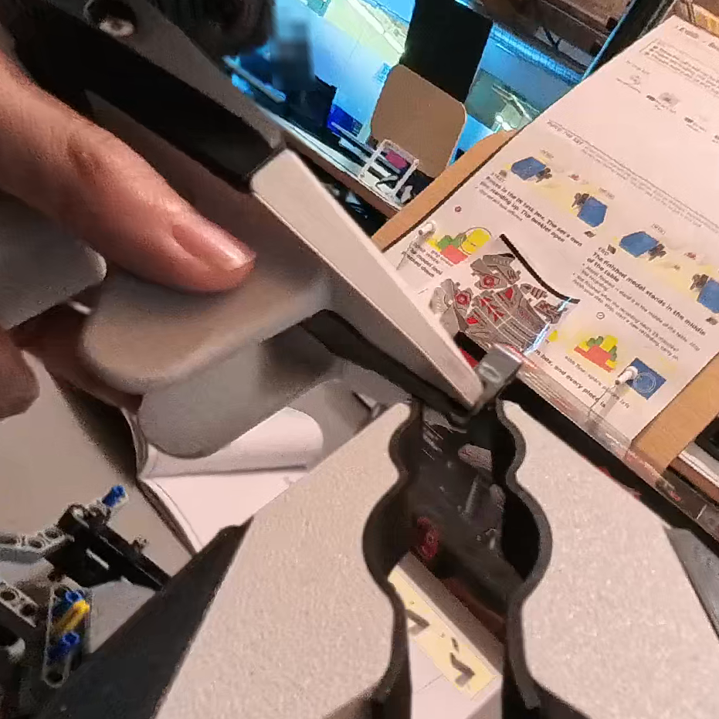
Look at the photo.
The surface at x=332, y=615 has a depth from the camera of 76 millimeters.
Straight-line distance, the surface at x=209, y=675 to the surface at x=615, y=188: 587 millimeters.
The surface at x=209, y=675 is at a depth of 70 millimeters.
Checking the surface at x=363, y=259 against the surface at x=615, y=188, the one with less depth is the surface at x=363, y=259.
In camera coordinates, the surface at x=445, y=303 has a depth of 544 millimeters.
